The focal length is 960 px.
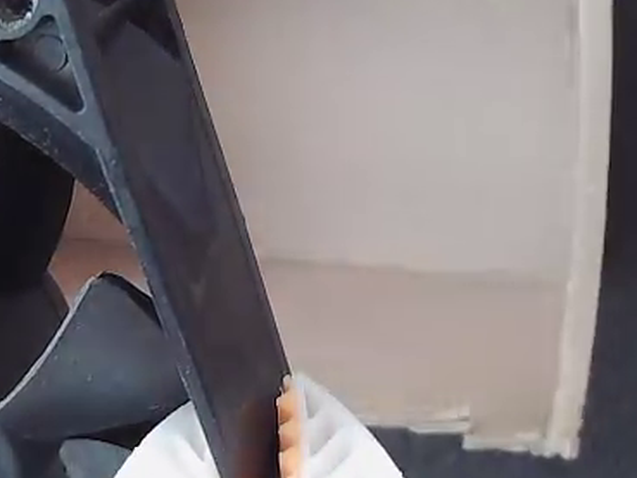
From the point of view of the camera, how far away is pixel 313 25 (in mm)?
264

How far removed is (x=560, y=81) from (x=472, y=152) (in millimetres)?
33

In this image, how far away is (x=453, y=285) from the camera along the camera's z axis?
0.27 meters

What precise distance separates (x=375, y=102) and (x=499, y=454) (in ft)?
0.37

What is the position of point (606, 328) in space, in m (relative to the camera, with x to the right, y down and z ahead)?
(0.084, 0.026, 0.264)

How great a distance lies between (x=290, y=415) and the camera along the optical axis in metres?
0.14

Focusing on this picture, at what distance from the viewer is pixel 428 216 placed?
27.0cm

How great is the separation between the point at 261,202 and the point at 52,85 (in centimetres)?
18.2

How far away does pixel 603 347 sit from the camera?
26.5 centimetres

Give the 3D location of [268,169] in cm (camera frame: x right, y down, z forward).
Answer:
(-1.5, -2.0, 28.0)

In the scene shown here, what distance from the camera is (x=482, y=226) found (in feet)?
0.87

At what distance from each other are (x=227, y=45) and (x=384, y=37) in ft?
0.15

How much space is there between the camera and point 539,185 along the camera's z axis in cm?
25.9

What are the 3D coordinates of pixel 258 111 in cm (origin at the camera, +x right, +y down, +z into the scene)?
(-1.7, -3.7, 27.6)

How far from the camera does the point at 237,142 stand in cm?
28.1

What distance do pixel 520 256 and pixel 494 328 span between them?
0.03m

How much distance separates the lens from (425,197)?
26.9 cm
